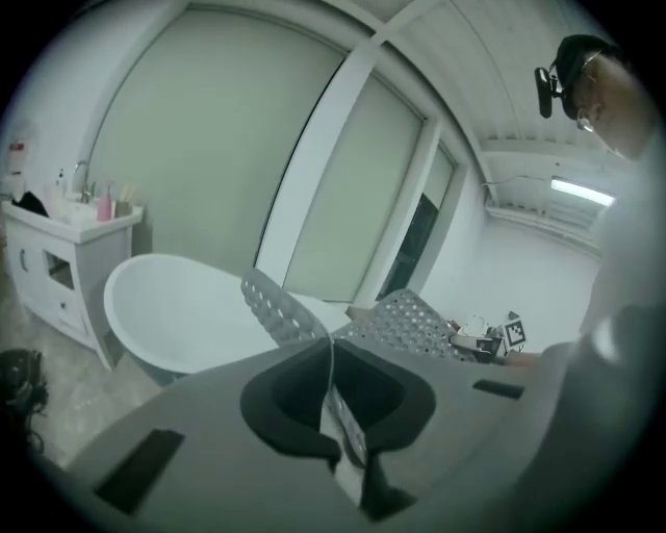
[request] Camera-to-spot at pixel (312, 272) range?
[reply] Roughly 138 cm
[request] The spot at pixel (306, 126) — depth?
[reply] Roughly 91 cm
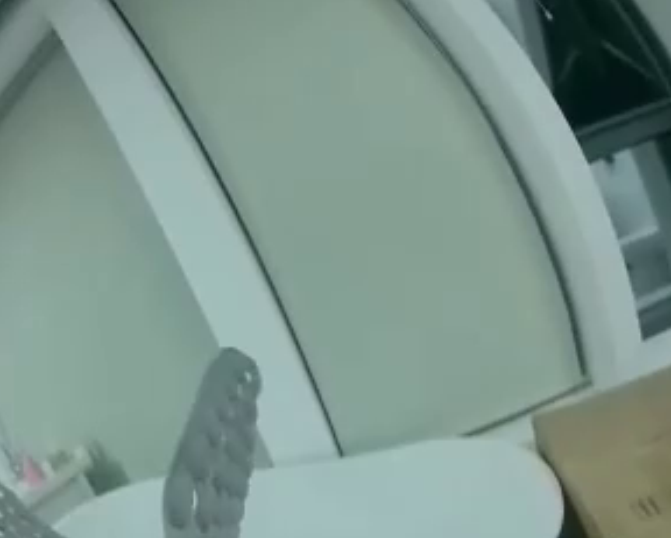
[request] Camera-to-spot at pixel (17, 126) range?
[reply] Roughly 129 cm
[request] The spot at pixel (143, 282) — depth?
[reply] Roughly 123 cm
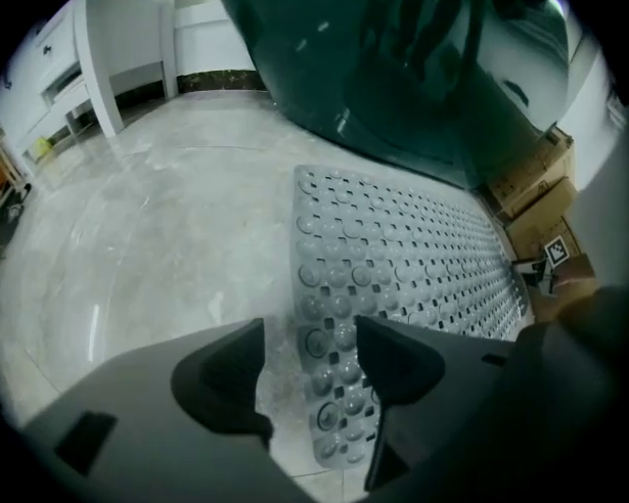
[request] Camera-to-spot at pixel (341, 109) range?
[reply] Roughly 21 cm
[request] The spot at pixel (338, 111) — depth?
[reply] Roughly 22 cm
